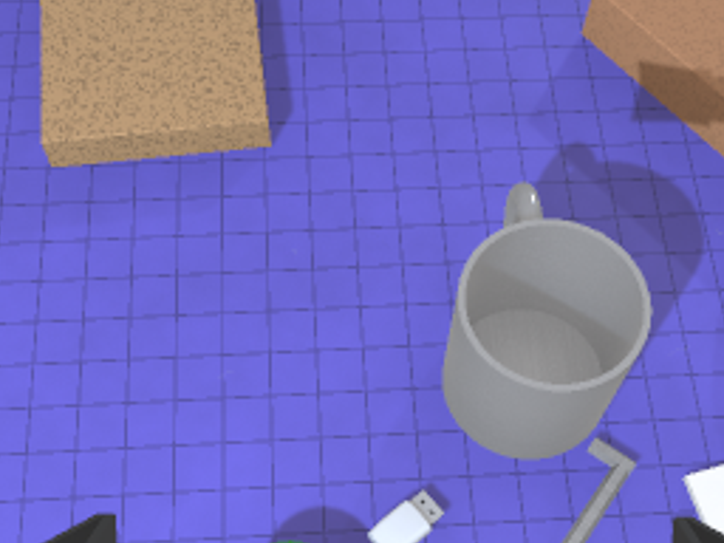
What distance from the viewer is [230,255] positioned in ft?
1.759

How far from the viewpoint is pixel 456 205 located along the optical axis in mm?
552

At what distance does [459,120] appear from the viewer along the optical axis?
1.897 feet

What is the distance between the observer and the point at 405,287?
52.8 centimetres

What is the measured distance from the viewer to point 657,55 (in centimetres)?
56.5

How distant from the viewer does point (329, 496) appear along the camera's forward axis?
475mm

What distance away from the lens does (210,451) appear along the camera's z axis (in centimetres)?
48.6

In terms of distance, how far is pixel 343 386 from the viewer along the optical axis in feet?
1.647
